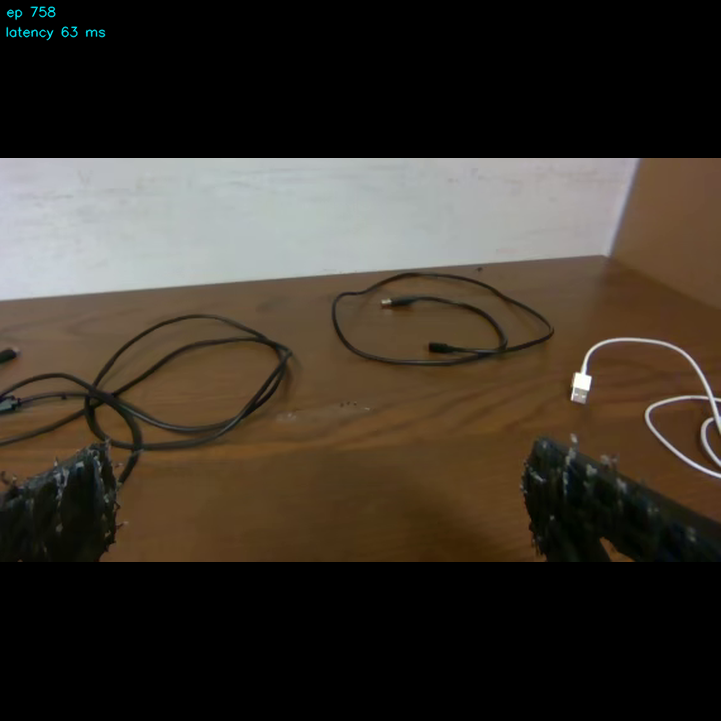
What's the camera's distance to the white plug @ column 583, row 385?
About 35.9 cm

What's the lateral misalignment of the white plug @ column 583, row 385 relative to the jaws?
23.8 cm to the right

